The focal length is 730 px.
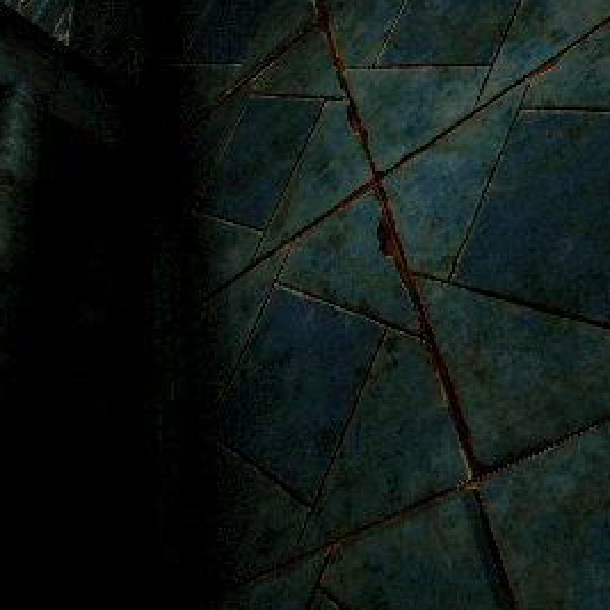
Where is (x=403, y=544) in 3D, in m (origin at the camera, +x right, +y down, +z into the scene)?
(0.22, 0.53, 1.87)

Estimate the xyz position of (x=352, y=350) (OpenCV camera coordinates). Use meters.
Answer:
(0.13, 0.11, 2.20)

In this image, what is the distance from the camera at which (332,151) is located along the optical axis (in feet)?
8.41

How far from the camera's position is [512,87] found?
2.13m

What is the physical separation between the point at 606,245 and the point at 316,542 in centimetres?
105

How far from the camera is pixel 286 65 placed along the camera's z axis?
295cm

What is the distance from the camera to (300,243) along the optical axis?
2.51 m

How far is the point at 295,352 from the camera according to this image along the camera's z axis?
2.35 meters

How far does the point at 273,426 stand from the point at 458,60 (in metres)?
1.29

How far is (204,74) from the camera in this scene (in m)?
3.34

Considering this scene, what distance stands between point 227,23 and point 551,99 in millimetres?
1899

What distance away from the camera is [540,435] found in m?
1.77

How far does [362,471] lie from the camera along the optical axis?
2046 millimetres

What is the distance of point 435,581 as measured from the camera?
1.80 metres

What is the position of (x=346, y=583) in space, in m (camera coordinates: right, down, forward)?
(0.09, 0.63, 1.94)
